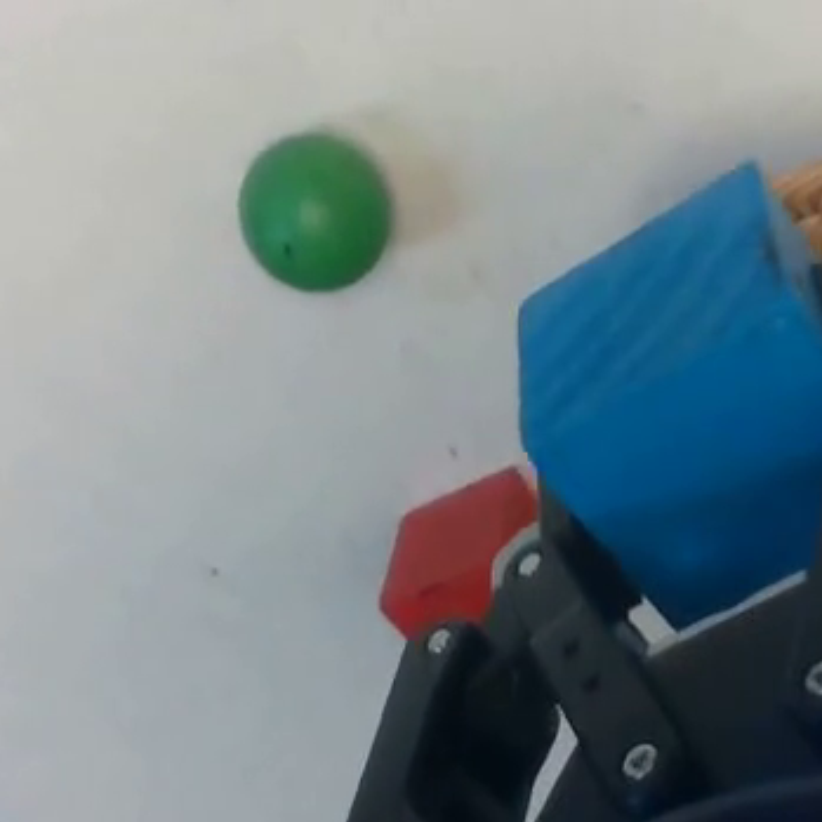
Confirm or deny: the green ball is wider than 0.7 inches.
Yep
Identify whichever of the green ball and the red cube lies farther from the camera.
The red cube
